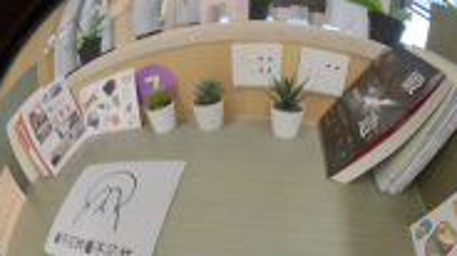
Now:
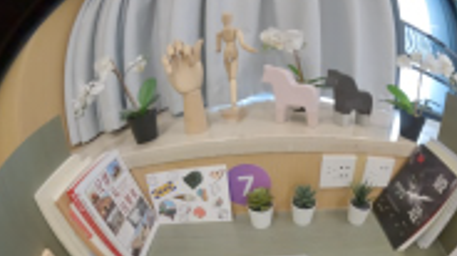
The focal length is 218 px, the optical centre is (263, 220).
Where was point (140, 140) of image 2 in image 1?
[83, 63]
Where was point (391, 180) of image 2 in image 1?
[347, 87]
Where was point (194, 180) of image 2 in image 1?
[112, 88]
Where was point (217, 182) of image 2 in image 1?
[127, 87]
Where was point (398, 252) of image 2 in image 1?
[334, 182]
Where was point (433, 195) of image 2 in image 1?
[399, 97]
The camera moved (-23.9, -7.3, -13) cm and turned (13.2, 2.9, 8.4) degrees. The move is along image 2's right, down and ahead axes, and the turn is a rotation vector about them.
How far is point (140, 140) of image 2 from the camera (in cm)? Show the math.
In image 1: (83, 63)
Lens distortion: too large to triangulate
Estimated depth ≈ 45.7 cm
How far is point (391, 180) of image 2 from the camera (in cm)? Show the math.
In image 1: (347, 87)
Lens distortion: too large to triangulate
Estimated depth ≈ 51.1 cm
